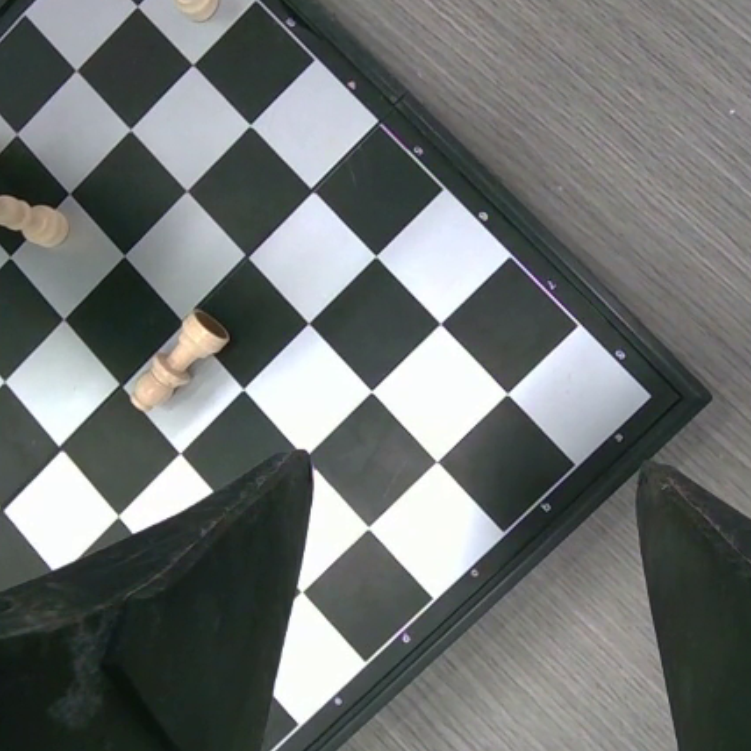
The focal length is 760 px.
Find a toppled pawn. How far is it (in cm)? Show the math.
Location: (202, 339)
Endpoints: (133, 404), (215, 322)
Span in the image = sqrt((215 - 133)**2 + (404 - 322)**2) = 116 px
Actual span ~ 4.5 cm
Distance = focal length * actual span / span in the image = 760 * 4.5 / 116 = 29.5 cm
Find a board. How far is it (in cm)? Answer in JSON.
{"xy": [274, 202], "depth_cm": 28.9}
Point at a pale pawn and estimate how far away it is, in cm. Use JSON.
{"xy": [197, 9], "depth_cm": 29.0}
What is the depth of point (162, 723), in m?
0.084
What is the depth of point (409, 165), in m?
0.282
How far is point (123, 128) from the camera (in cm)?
29.9
